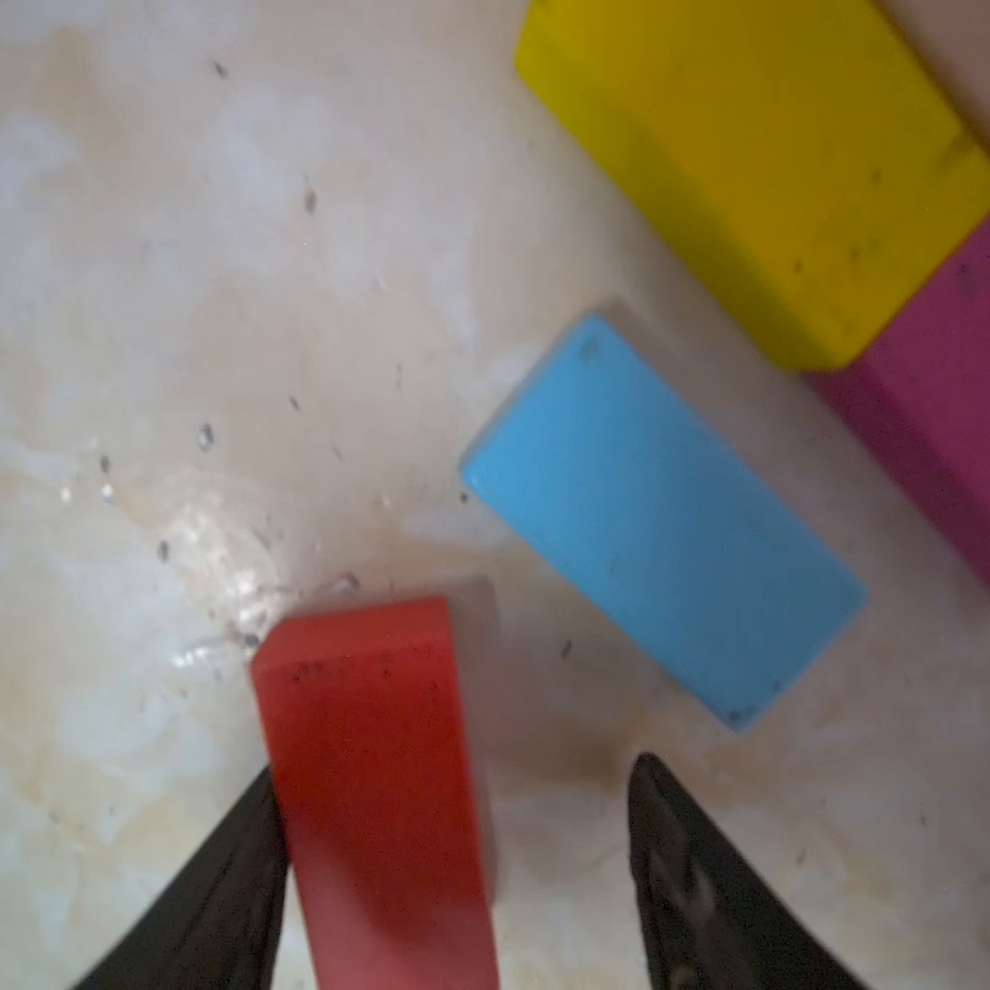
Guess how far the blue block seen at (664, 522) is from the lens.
~7.8 cm.
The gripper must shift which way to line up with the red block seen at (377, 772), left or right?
Left.
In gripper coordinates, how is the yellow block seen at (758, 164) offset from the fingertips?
Right 3.9 cm, up 9.1 cm, forward 1.8 cm.
